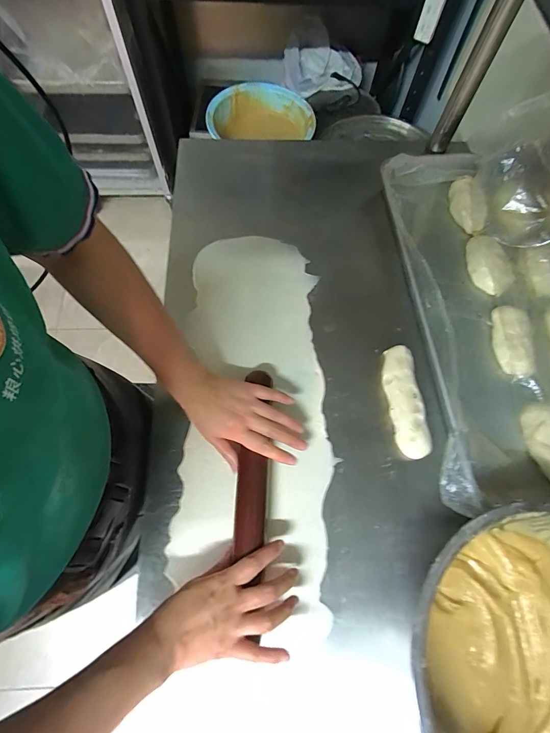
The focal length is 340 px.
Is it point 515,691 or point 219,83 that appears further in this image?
point 219,83

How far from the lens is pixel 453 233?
2.027 ft

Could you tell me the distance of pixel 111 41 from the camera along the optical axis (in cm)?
109.7

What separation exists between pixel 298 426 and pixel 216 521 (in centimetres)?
15.8

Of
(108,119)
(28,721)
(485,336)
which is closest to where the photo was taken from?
(28,721)

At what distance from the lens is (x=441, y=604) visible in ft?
1.335

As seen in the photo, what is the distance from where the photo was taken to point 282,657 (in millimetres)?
354

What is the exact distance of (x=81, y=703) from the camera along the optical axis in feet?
0.909

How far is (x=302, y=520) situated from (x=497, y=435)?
12.02 inches

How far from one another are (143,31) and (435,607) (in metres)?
1.774

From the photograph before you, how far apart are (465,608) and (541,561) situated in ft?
0.371

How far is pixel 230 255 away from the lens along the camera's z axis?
0.582m

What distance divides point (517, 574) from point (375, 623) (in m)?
0.177

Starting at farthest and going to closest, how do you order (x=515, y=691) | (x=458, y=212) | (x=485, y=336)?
(x=458, y=212) → (x=485, y=336) → (x=515, y=691)

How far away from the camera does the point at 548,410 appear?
47.9 cm

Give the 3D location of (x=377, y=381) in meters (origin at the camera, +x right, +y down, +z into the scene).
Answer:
(0.153, 0.023, 0.514)

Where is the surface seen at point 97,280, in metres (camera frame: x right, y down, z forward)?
(-0.184, -0.089, 0.353)

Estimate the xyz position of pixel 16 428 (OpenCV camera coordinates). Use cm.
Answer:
(-14.2, 3.4, 18.8)

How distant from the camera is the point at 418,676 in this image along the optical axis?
321 millimetres

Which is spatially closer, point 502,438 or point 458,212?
point 502,438

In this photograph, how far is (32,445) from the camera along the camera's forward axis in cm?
20.6

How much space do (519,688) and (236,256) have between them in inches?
26.43

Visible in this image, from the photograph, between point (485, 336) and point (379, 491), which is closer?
point (379, 491)
